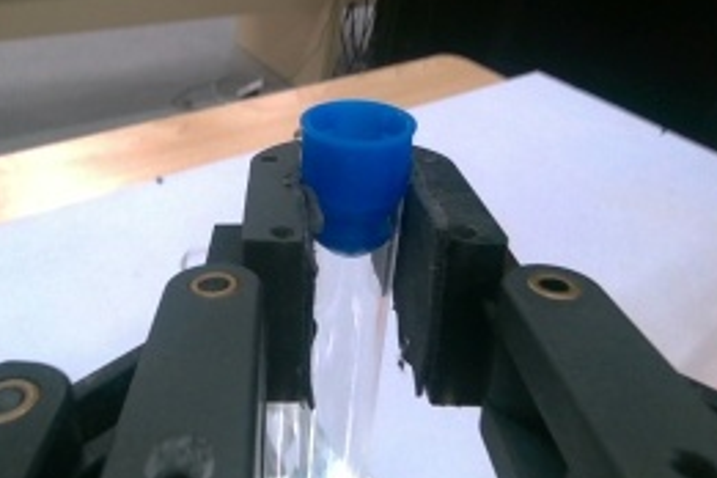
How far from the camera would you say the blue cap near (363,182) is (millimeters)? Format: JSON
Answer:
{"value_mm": 92}
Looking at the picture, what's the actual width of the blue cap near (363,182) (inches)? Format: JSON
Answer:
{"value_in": 0.6}
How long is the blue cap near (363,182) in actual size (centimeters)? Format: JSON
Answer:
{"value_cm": 2.7}
